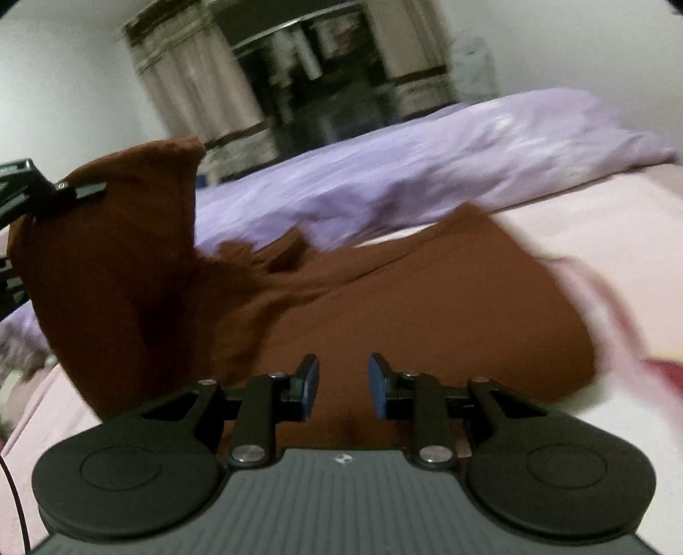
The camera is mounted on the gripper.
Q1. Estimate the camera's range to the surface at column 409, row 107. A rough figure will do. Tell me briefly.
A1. About 2.1 m from the camera.

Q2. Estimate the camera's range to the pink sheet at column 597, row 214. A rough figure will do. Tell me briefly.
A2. About 0.3 m from the camera.

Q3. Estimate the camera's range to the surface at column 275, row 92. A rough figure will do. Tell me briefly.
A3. About 2.7 m from the camera.

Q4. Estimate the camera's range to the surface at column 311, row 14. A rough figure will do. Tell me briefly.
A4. About 2.2 m from the camera.

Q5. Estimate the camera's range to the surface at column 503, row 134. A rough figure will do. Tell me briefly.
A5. About 0.5 m from the camera.

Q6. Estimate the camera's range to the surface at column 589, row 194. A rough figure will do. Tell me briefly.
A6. About 0.4 m from the camera.

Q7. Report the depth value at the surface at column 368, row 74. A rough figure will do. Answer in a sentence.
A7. The depth is 2.7 m.

